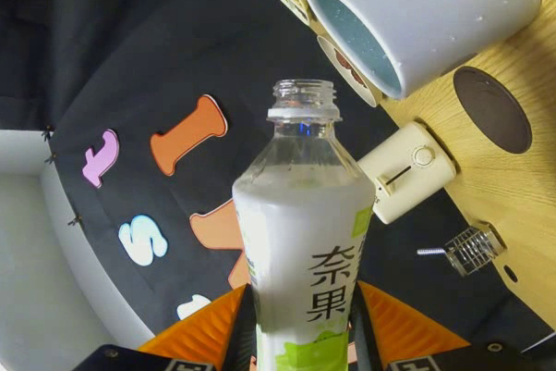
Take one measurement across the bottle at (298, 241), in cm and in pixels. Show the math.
True span ≈ 4.5 cm
Endpoints: (243, 241), (364, 241)
Apparent span = 364 − 243 = 121 px
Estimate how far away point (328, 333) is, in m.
0.113
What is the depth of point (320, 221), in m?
0.096
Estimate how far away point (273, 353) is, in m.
0.117
